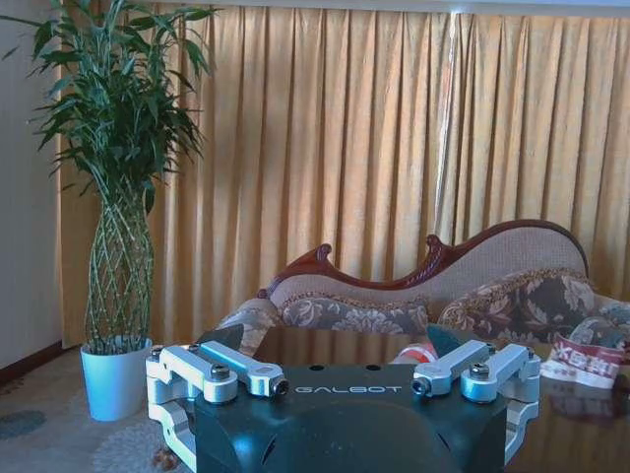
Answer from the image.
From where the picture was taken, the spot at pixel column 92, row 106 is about 68 in away.
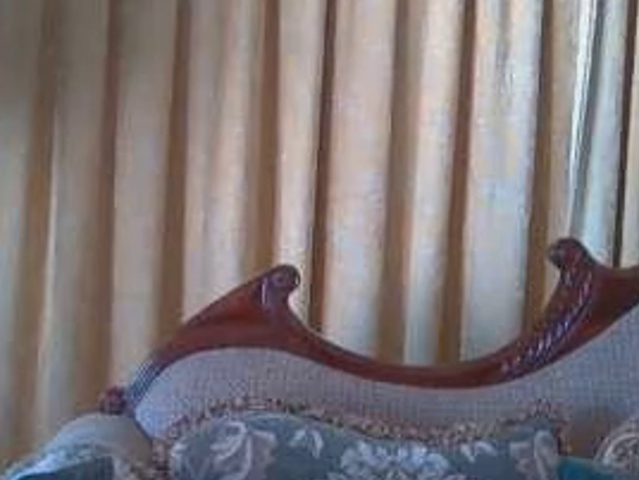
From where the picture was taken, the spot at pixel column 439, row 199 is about 93 in away.
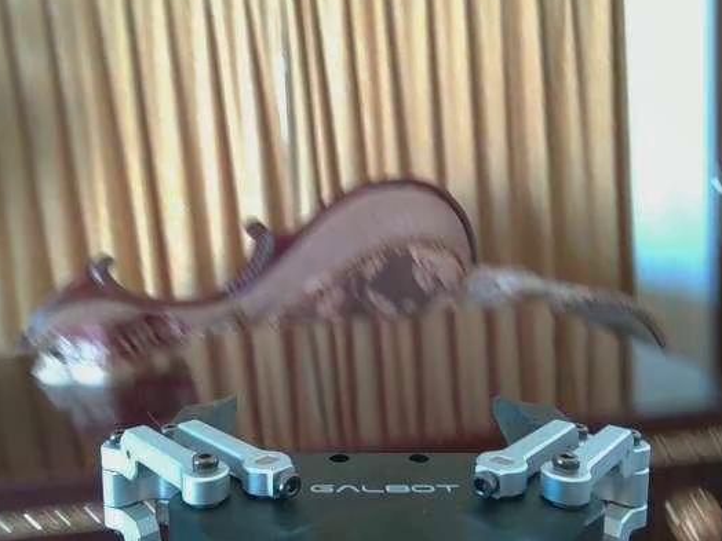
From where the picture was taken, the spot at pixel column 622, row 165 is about 103 in away.
